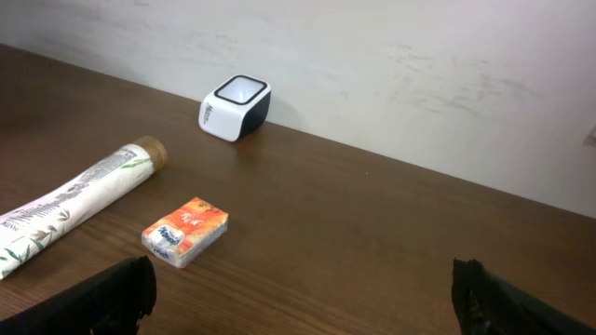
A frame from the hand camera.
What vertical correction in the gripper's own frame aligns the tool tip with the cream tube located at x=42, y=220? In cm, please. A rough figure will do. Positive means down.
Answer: 9
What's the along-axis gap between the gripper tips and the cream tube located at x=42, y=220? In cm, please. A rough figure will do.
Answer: 15
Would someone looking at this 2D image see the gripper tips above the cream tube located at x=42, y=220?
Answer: no
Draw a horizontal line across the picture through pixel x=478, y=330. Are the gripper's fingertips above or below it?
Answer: above
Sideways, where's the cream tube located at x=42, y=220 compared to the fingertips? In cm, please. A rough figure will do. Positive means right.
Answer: -23
